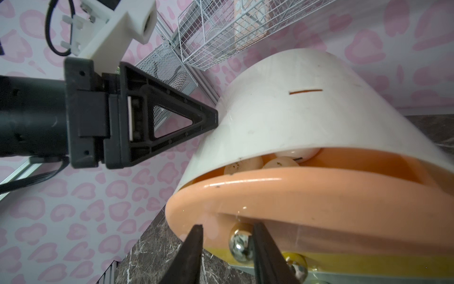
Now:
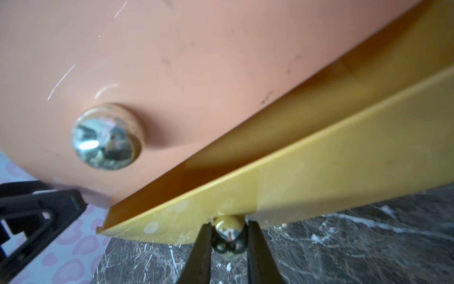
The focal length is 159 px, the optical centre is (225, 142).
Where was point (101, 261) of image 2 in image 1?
[136, 245]
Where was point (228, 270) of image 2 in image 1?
out of view
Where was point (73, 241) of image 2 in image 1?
[120, 220]
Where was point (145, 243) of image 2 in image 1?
[179, 243]
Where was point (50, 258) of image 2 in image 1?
[102, 227]
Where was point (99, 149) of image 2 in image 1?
moved
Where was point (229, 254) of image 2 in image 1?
moved
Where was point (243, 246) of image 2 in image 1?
on the gripper
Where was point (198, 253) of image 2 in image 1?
on the gripper
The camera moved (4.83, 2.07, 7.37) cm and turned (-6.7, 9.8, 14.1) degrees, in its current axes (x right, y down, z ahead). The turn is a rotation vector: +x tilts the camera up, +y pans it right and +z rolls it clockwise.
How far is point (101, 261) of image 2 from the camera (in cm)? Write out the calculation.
Same point in image 1: (136, 245)
Lens distortion: small, but non-square pixels can throw off triangulation
Estimated depth ≈ 49.7 cm
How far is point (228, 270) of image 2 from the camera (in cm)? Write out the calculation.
Same point in image 1: out of view, so can't triangulate
Estimated depth ≈ 22.5 cm
